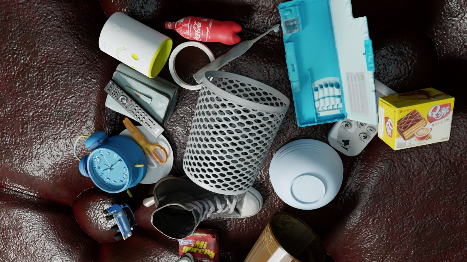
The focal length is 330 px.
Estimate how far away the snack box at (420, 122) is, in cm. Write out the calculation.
Edge pixels: (378, 117), (452, 117)
Physical size parallel to the image plane ≈ 13.2 cm
Apparent size = 452 − 378 = 74 px
Distance from the camera = focal length × physical size / apparent size = 330 × 13.2 / 74 = 58.9 cm
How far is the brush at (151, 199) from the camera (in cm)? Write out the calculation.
Edge pixels: (142, 204), (187, 177)
Physical size parallel to the image plane ≈ 11.7 cm
Apparent size = √((187 − 142)² + (204 − 177)²) = 52 px
Distance from the camera = focal length × physical size / apparent size = 330 × 11.7 / 52 = 74.2 cm
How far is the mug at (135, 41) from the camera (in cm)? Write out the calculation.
Edge pixels: (102, 27), (166, 62)
Physical size parallel to the image plane ≈ 13.4 cm
Apparent size = √((166 − 102)² + (62 − 27)²) = 73 px
Distance from the camera = focal length × physical size / apparent size = 330 × 13.4 / 73 = 60.6 cm
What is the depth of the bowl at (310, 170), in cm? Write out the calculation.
Edge pixels: (269, 174), (343, 174)
Physical size parallel to the image plane ≈ 14.6 cm
Apparent size = 343 − 269 = 74 px
Distance from the camera = focal length × physical size / apparent size = 330 × 14.6 / 74 = 65.1 cm
